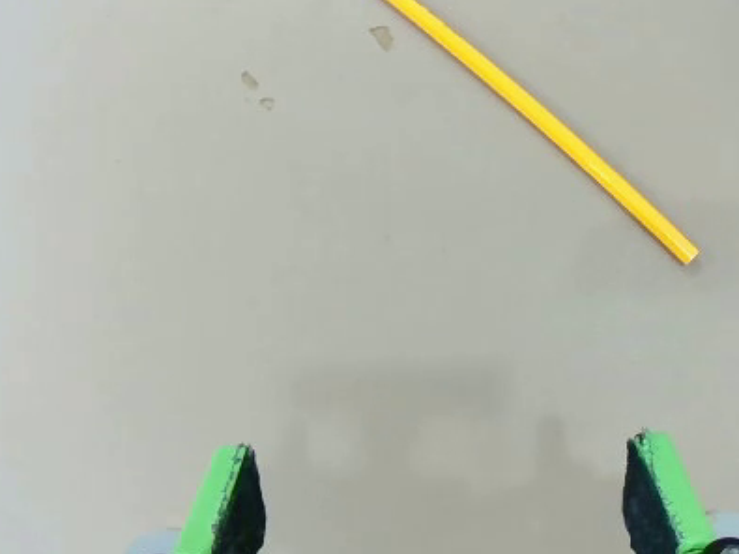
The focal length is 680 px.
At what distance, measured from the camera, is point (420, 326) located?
0.25 m

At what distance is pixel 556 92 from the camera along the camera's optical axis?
0.24 metres

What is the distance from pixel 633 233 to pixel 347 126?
0.12 meters

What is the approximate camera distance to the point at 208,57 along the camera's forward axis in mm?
279

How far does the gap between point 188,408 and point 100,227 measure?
8.9 centimetres

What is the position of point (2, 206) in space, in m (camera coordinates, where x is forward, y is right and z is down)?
(0.295, -0.178, -0.033)

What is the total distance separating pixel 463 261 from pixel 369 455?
79 millimetres

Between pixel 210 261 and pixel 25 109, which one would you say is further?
pixel 25 109

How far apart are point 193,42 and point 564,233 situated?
0.585ft

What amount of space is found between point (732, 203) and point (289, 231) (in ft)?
0.56

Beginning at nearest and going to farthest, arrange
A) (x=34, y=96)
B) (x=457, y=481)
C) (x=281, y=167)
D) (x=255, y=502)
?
(x=255, y=502) < (x=457, y=481) < (x=281, y=167) < (x=34, y=96)

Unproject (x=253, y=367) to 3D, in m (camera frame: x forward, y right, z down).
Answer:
(0.257, -0.045, 0.035)

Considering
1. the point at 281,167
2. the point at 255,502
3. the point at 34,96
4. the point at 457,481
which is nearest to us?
the point at 255,502

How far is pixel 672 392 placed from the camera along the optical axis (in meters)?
0.22

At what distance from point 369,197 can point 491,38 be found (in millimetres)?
80

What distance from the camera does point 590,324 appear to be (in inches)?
9.14

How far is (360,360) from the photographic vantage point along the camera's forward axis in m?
0.25

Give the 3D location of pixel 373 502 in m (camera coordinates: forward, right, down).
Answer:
(0.241, 0.001, 0.083)

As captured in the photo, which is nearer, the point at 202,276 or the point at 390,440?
the point at 390,440

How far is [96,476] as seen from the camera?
10.53 inches

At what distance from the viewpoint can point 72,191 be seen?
287 millimetres

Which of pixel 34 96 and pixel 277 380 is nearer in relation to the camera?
pixel 277 380

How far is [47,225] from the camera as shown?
287mm
